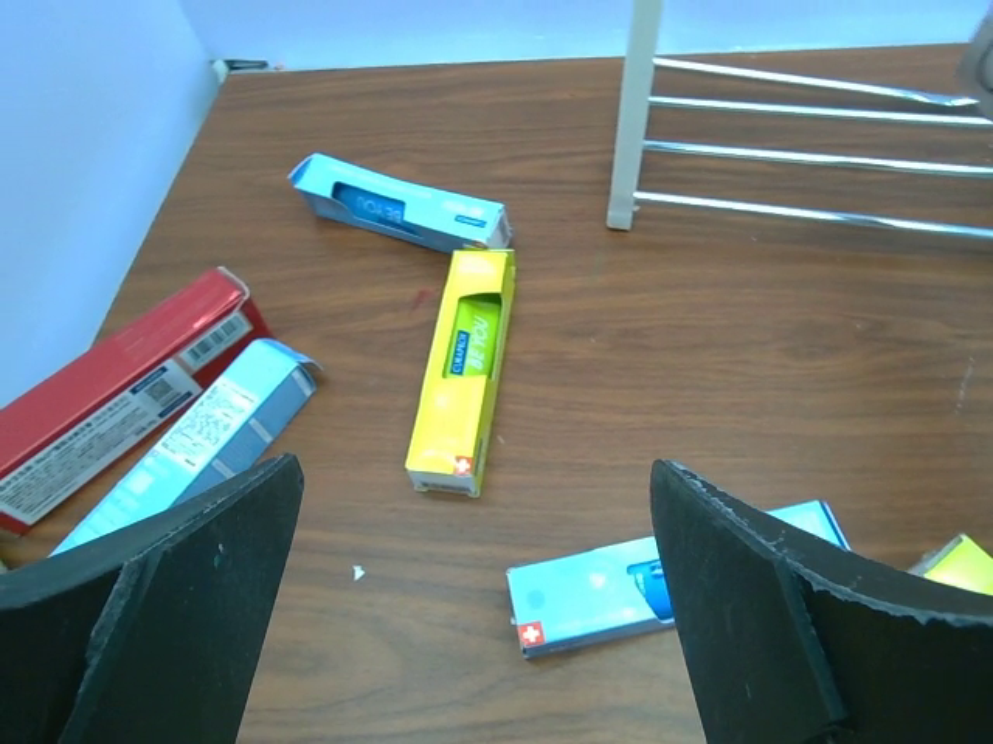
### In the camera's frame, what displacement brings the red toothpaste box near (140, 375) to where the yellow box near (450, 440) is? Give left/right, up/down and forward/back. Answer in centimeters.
18.6 cm to the right / 3.5 cm down / 2.6 cm back

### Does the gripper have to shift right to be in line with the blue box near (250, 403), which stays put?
no

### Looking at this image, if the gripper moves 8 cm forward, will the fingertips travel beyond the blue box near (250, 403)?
no

